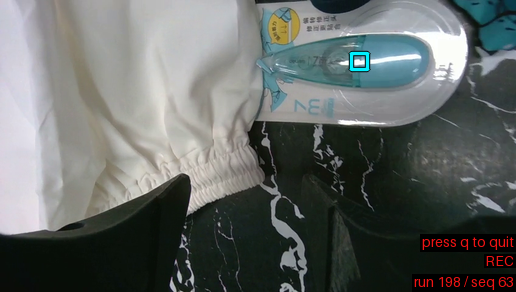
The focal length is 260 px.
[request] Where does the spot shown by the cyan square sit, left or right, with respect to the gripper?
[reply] Right
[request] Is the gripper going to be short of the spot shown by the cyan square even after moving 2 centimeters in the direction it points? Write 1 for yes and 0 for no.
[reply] 1
